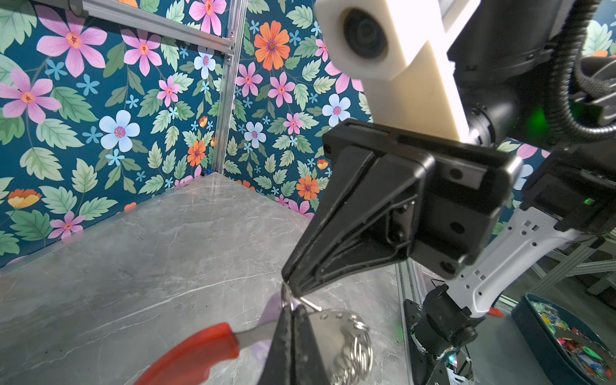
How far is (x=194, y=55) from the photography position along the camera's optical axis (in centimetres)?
58.7

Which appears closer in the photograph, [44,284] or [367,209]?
[367,209]

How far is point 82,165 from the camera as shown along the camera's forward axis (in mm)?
435

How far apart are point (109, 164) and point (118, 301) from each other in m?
0.286

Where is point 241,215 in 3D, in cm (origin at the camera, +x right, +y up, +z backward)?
(-16.5, -6.0, -65.8)

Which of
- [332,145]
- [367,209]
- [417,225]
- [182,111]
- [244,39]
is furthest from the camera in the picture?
[244,39]

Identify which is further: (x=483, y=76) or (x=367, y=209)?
(x=483, y=76)

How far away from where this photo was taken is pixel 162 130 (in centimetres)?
58.0

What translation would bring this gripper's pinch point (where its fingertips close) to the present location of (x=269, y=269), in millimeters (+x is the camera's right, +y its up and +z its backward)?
(-63, -119, -430)

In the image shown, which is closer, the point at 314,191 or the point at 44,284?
the point at 44,284

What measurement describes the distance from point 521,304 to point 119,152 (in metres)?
1.134

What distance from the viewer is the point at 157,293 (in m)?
0.402

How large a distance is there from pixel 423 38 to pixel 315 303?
1.638 ft

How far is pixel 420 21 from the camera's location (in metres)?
0.068

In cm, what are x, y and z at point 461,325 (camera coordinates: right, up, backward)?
(30.7, -22.4, -39.4)

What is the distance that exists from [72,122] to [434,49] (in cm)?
56.6

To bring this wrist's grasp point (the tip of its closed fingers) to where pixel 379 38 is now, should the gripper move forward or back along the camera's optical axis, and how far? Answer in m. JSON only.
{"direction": "back", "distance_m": 0.019}

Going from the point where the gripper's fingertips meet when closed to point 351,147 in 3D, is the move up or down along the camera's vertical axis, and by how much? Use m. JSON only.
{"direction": "up", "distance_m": 0.077}

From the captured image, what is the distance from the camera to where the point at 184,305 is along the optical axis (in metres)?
0.400

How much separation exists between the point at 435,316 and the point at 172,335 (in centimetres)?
48.8

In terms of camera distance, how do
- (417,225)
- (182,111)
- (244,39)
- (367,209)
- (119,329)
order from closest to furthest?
(367,209) → (417,225) → (119,329) → (182,111) → (244,39)

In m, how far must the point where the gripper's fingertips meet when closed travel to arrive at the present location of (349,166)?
0.077

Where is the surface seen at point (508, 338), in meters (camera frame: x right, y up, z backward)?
(0.569, -0.358, -0.572)

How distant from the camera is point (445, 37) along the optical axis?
0.077 metres

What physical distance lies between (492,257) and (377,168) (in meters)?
0.406

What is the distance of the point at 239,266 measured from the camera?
19.98 inches

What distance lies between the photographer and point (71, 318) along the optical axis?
0.332 metres
